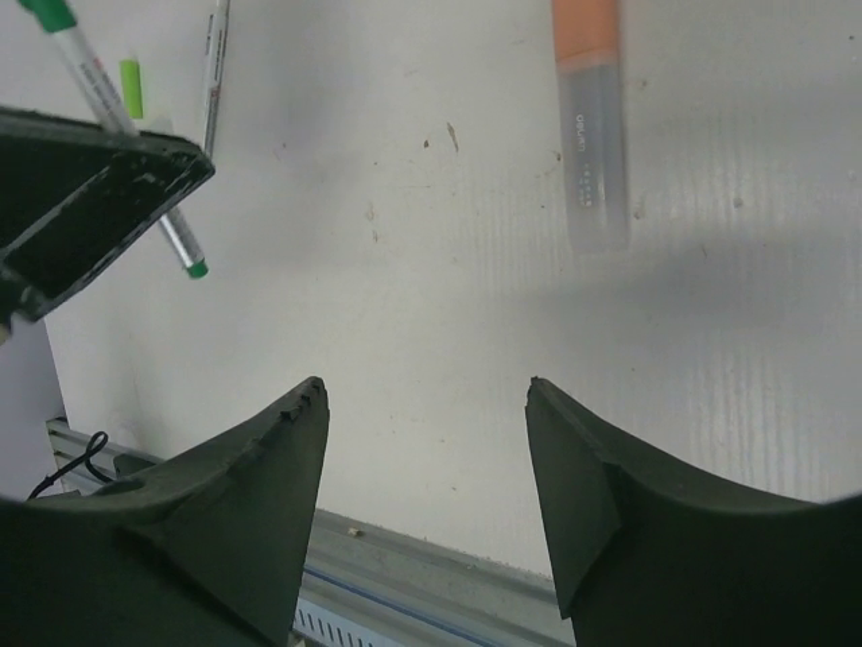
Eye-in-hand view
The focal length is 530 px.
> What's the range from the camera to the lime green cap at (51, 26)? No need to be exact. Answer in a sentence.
The distance between the lens and the lime green cap at (51, 26) is 0.17 m.
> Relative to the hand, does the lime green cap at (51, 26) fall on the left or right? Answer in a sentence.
To reach the lime green cap at (51, 26), the hand has to go left.
